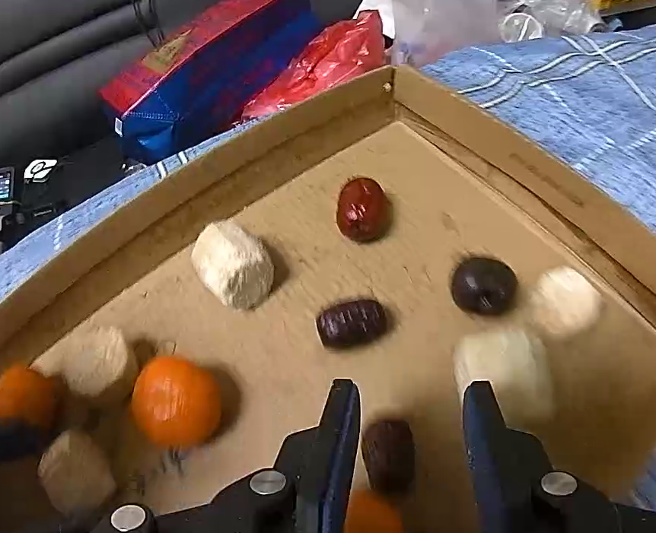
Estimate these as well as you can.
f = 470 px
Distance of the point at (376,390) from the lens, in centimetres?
about 17.0 centimetres
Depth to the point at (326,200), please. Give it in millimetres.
about 227 millimetres
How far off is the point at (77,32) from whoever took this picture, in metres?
about 0.795 metres
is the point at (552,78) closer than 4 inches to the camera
no
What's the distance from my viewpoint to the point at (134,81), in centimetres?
about 67.1 centimetres
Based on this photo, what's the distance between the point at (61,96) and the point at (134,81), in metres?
about 0.324 metres
